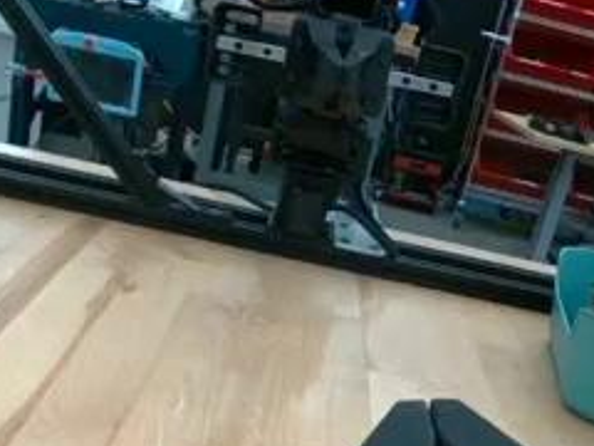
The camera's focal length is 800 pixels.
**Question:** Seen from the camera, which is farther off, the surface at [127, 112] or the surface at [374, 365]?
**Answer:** The surface at [127, 112]

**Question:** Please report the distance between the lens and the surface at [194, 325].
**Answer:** About 55.3 cm

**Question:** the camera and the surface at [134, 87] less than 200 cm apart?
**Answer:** No

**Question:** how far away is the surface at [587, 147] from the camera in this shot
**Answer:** About 321.5 cm

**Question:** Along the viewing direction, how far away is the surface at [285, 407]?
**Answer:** About 46.9 cm

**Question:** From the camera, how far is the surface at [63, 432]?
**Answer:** About 40.0 cm

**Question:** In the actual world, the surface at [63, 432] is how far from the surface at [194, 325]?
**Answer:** About 16.4 cm

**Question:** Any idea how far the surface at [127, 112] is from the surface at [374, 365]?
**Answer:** About 226.1 cm

